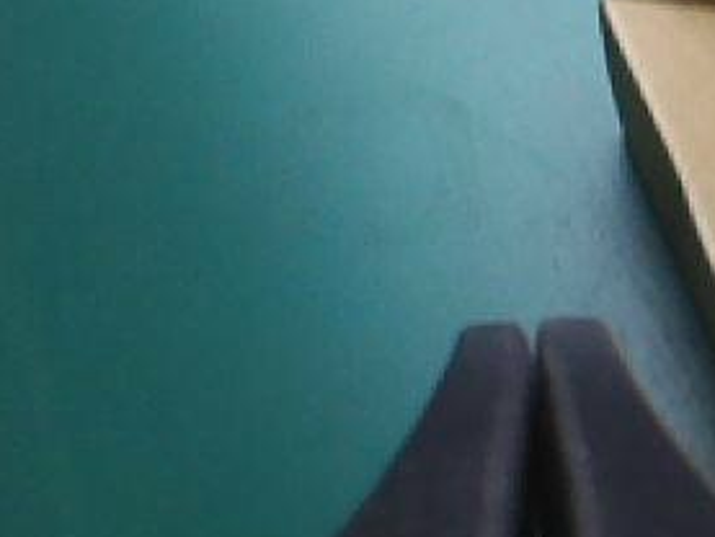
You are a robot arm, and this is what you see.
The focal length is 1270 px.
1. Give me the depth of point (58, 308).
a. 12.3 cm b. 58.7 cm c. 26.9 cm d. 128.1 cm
b
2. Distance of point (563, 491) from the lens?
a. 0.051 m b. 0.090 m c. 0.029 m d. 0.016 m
b
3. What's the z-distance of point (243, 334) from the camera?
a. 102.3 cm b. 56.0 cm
b
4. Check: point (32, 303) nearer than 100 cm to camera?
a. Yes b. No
a
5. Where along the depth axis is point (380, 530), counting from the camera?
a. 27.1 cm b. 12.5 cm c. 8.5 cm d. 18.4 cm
c
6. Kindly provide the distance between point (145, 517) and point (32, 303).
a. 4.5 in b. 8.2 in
a
